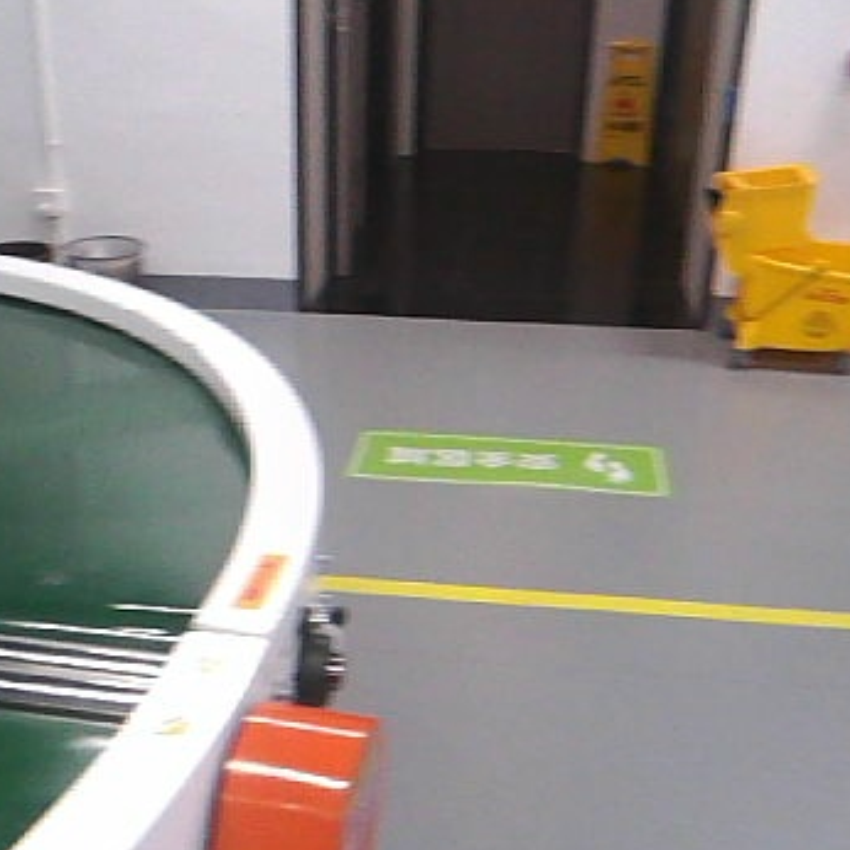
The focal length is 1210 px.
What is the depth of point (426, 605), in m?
2.42
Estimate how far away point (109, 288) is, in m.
1.60
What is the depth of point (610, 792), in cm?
193.3
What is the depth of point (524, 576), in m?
2.53
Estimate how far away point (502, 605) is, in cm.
245.5
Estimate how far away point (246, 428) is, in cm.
129.7
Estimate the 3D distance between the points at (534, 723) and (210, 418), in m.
1.00
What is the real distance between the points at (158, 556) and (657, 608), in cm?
153.2
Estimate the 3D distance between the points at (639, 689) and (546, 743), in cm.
22.0
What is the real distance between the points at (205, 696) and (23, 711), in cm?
15.3
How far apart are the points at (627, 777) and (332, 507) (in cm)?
110.4
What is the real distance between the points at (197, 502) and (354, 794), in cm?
44.7
